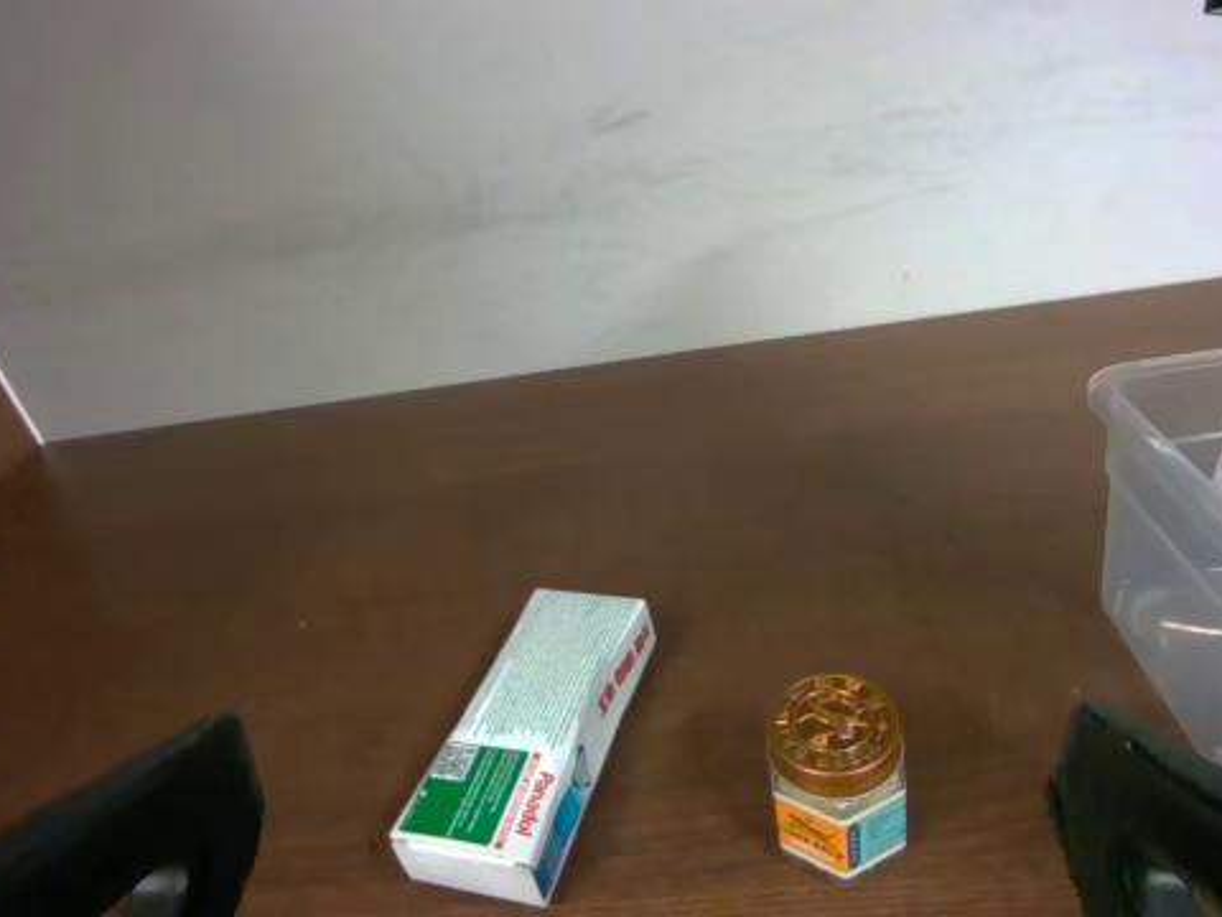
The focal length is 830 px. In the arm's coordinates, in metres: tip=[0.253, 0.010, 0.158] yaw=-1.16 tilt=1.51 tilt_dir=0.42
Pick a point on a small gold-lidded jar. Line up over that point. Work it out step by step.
Small gold-lidded jar: pixel (833, 724)
Spot straight below the gripper: below the picture
Offset right in the picture: about 0.032 m
Offset up in the picture: about 0.106 m
Picture right, in the arm's axes = (cos(yaw), sin(yaw)) = (cos(-1.16), sin(-1.16)) = (0.399, -0.917)
Picture up, in the arm's axes = (-sin(yaw), cos(yaw)) = (0.917, 0.399)
Move = offset right * picture right + offset up * picture up = 0.032 * (0.399, -0.917) + 0.106 * (0.917, 0.399) = (0.110, 0.013) m
Goal = tip + move = (0.253, 0.010) + (0.110, 0.013) = (0.363, 0.023) m
Length of the move = sqrt(0.110^2 + 0.013^2) = 0.111 m
Lined up already (within 0.02 m)? 0.111 >= 0.02, so no
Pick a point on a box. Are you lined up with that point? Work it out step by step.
Box: pixel (484, 831)
Spot straight below the gripper: below the picture
Offset right in the picture: about -0.076 m
Offset up in the picture: about 0.096 m
Picture right, in the arm's axes = (cos(yaw), sin(yaw)) = (cos(-1.16), sin(-1.16)) = (0.399, -0.917)
Picture up, in the arm's axes = (-sin(yaw), cos(yaw)) = (0.917, 0.399)
Move = offset right * picture right + offset up * picture up = -0.076 * (0.399, -0.917) + 0.096 * (0.917, 0.399) = (0.058, 0.108) m
Goal = tip + move = (0.253, 0.010) + (0.058, 0.108) = (0.311, 0.118) m
Length of the move = sqrt(0.058^2 + 0.108^2) = 0.123 m
Lined up (within 0.02 m)? 0.123 >= 0.02, so no
